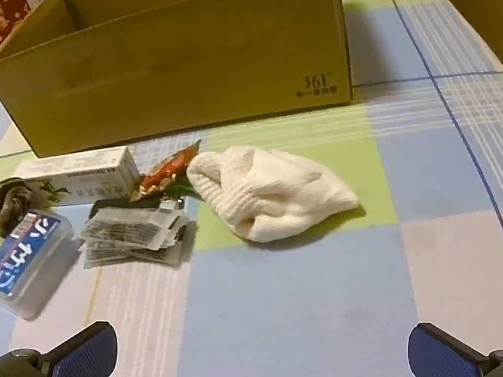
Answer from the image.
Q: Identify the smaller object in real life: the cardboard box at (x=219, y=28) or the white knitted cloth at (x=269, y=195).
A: the white knitted cloth
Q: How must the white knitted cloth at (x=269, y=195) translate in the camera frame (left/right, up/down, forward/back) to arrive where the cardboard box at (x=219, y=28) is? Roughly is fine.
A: 40 millimetres to the left, 139 millimetres up and 45 millimetres forward
